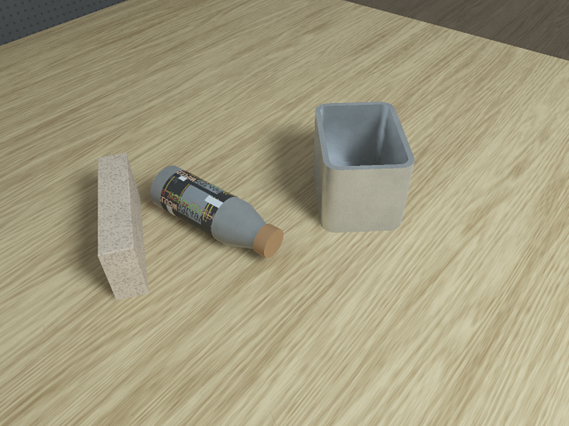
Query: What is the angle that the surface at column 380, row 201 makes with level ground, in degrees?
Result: 90
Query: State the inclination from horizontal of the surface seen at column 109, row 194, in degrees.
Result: 0
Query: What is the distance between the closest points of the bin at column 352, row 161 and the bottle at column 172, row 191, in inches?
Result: 2.0
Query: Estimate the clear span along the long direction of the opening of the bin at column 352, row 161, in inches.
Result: 4.1
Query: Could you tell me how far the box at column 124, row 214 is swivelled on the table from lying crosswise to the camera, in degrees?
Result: 74
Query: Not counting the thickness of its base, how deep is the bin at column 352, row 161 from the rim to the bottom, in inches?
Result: 3.0
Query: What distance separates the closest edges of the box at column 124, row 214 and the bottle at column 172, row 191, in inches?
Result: 0.6
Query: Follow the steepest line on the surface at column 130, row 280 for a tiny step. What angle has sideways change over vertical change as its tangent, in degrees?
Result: 0
